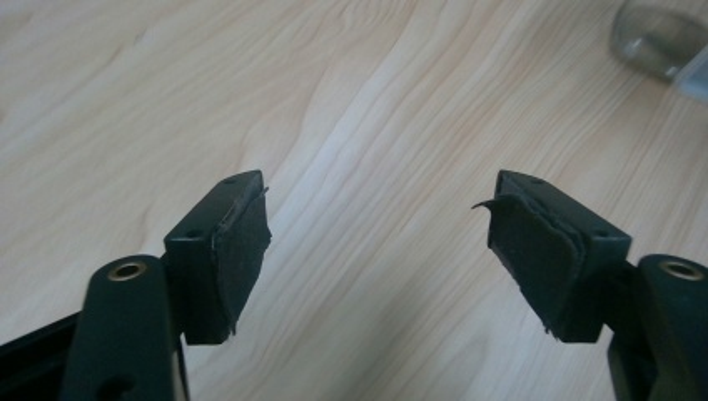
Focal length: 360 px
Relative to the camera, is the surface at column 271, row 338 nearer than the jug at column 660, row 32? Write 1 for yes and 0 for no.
1
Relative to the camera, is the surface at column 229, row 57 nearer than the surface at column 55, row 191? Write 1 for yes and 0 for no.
0
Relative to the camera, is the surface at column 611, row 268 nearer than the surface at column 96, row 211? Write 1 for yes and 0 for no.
1
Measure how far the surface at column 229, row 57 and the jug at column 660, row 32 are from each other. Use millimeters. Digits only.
249
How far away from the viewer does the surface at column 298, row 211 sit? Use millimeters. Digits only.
153
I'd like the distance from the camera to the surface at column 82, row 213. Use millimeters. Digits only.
150
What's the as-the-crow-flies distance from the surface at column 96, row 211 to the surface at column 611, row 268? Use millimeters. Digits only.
177
